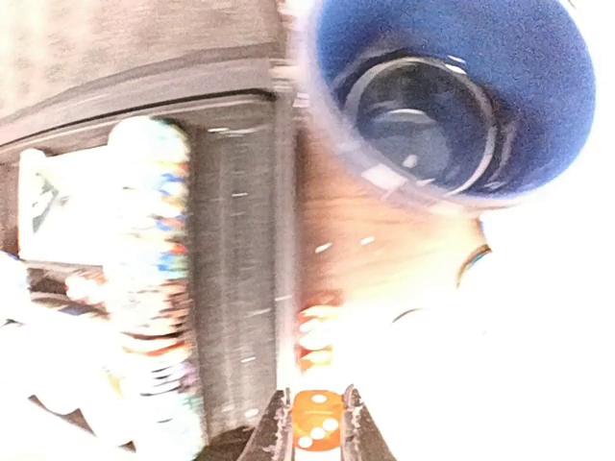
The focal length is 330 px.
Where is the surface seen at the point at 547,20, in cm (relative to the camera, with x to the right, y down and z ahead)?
(7.8, -6.9, 7.3)

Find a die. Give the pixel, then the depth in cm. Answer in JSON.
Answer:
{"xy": [317, 429], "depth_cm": 6.8}

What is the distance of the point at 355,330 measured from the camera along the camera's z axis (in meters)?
0.156

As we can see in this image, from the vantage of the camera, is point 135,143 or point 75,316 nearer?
point 135,143

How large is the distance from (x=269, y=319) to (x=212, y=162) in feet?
0.257

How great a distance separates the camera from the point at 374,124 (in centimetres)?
14.8

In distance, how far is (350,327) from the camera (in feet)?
0.513

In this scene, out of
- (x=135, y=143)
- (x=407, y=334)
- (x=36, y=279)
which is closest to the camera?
(x=135, y=143)

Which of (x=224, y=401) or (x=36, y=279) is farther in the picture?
(x=36, y=279)

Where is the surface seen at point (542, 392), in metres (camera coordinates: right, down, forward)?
(0.133, 0.095, 0.139)

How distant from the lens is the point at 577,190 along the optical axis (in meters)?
0.136

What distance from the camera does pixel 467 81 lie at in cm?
13.1

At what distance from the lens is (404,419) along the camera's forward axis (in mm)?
152

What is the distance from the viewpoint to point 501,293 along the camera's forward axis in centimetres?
14.1

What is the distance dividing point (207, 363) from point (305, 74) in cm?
14.1

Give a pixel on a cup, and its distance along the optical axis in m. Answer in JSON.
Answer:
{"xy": [452, 96], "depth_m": 0.138}

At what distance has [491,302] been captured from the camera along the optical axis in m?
0.142

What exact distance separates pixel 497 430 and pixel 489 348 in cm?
5.8

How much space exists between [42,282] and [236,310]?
0.507 feet
